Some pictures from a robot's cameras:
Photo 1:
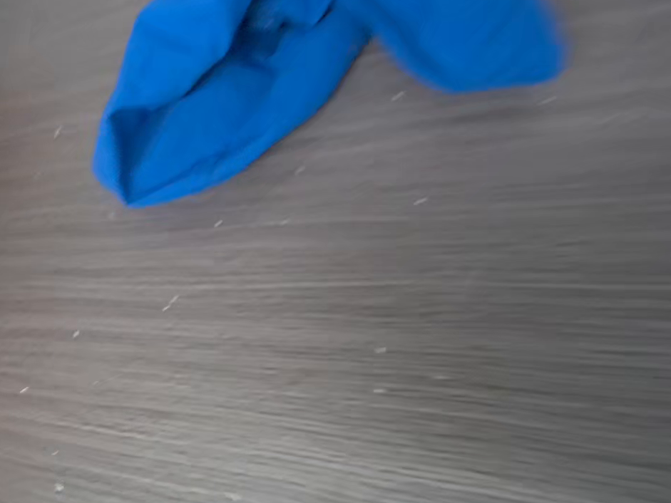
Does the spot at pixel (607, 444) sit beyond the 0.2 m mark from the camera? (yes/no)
No
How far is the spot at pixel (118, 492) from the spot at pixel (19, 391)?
~0.081 m
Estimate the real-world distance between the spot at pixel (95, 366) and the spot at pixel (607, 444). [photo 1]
~0.203 m
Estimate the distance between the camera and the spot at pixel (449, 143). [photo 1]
~0.210 m
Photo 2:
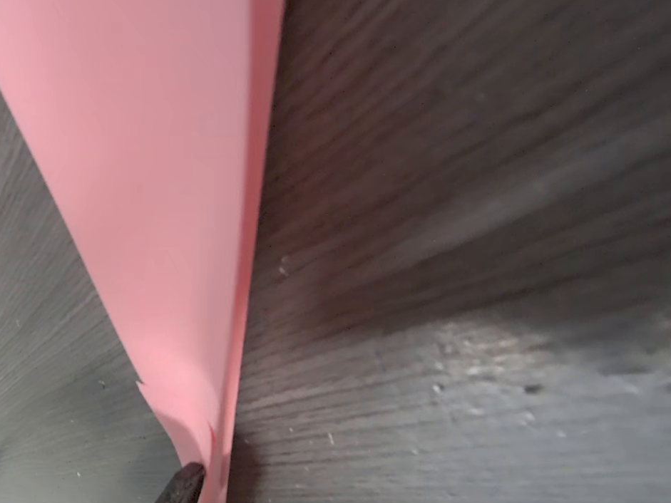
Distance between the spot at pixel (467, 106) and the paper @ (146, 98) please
~0.058 m
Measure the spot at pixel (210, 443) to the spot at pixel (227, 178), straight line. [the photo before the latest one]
~0.109 m
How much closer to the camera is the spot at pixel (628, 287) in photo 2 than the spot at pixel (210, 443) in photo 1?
0.115 m
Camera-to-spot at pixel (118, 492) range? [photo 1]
~0.194 m
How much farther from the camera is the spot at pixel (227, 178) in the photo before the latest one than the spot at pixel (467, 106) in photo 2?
0.140 m
